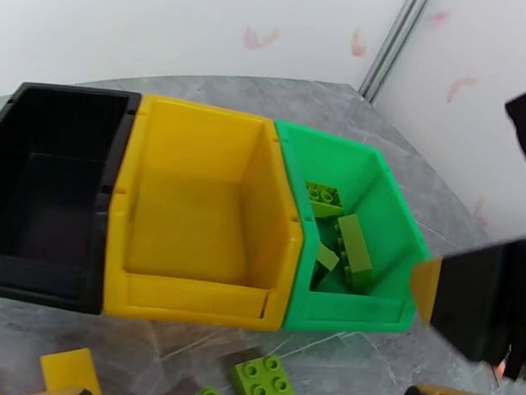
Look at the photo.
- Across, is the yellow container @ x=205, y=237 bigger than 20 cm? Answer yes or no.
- No.
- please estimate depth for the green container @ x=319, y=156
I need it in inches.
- Along the camera's viewing axis, the green container @ x=319, y=156 is 13 in out.
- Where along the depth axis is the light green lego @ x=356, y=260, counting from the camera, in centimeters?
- In camera coordinates, the light green lego @ x=356, y=260 has a depth of 30 cm.
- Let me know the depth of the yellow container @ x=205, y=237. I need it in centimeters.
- The yellow container @ x=205, y=237 lies at roughly 30 cm from the camera.
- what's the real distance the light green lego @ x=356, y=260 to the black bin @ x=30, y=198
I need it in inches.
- Straight-line distance, the light green lego @ x=356, y=260 to the black bin @ x=30, y=198: 12 in.
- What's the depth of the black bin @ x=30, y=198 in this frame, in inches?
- The depth of the black bin @ x=30, y=198 is 10 in.
